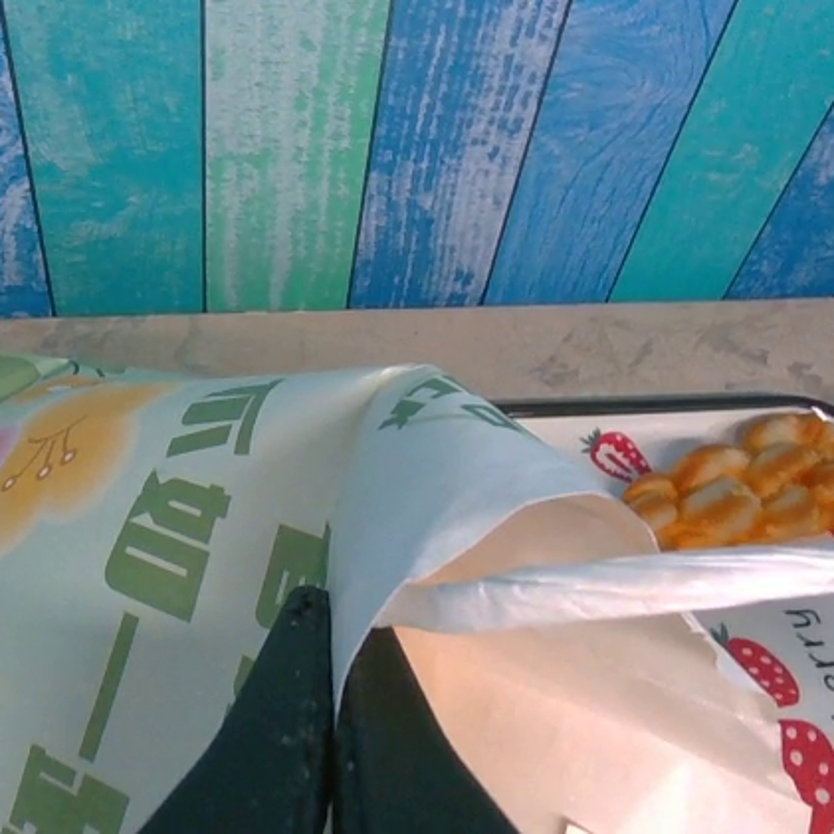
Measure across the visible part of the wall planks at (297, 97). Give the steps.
Physical size ≈ 9.2 cm
Edges: (205, 97), (375, 97)
Apparent size = 375 - 205 = 170 px
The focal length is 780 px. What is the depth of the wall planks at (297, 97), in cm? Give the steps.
Depth = focal length · physical size / apparent size = 780 · 9.2 / 170 = 42.2 cm
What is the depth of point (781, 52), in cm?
43.9
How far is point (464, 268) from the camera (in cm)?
51.4
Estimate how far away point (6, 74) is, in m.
0.385
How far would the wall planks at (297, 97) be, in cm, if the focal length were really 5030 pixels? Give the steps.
Depth = focal length · physical size / apparent size = 5030 · 9.2 / 170 = 272.2 cm
